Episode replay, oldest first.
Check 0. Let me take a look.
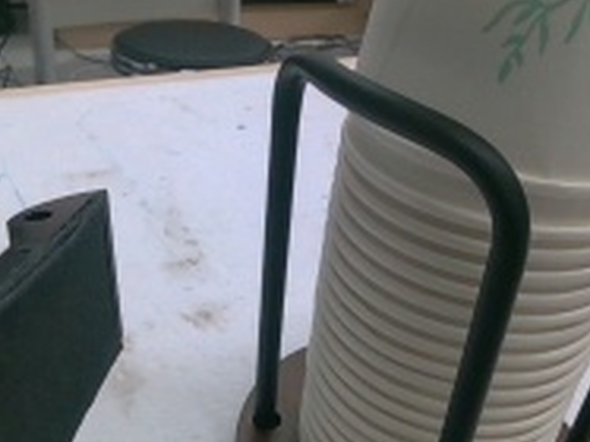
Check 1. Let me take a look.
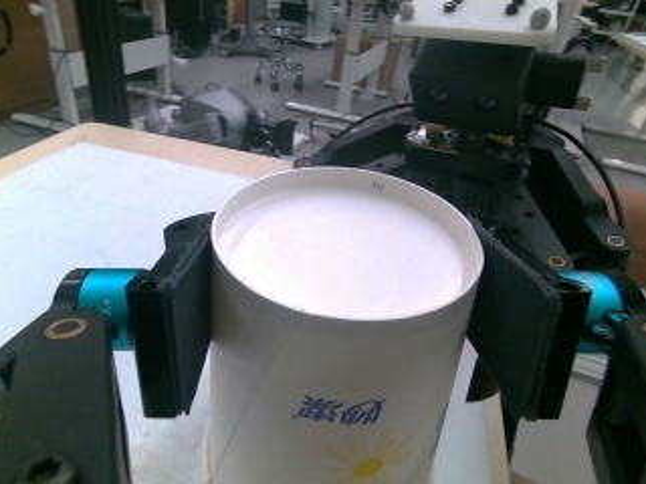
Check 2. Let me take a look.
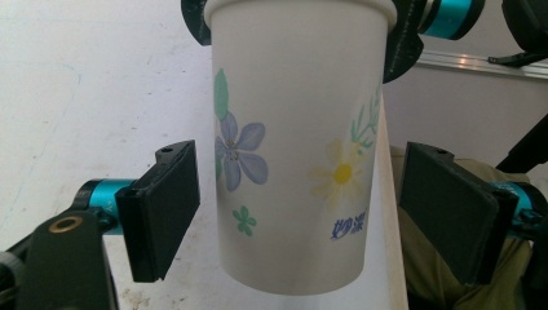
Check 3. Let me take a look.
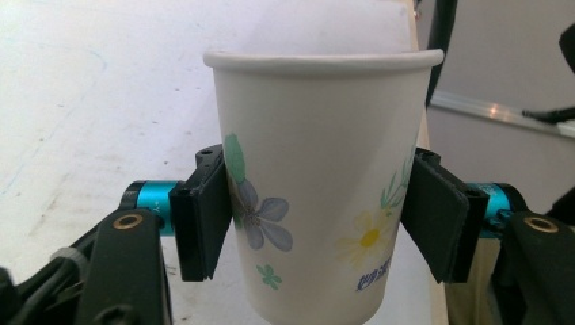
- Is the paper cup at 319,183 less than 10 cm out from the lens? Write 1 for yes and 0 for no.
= 1
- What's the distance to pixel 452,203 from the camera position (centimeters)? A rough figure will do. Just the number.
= 7
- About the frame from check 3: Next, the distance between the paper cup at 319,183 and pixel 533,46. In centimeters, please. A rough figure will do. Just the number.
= 169
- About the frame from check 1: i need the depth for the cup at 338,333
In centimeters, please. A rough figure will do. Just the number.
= 7
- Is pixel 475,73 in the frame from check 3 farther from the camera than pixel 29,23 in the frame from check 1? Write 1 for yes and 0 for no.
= 0
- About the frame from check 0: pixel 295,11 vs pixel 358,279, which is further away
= pixel 295,11
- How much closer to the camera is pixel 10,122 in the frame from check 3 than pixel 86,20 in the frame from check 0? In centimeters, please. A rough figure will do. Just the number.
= 163
